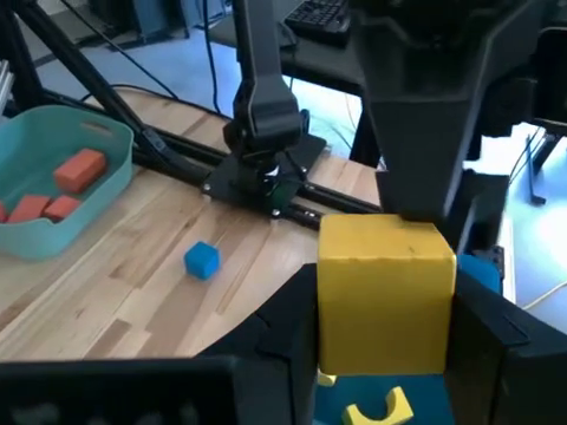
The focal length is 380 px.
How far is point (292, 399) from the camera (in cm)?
7.2
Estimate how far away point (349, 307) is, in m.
0.084
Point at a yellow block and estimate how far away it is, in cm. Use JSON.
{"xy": [383, 294], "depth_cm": 8.3}
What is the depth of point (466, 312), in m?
0.076
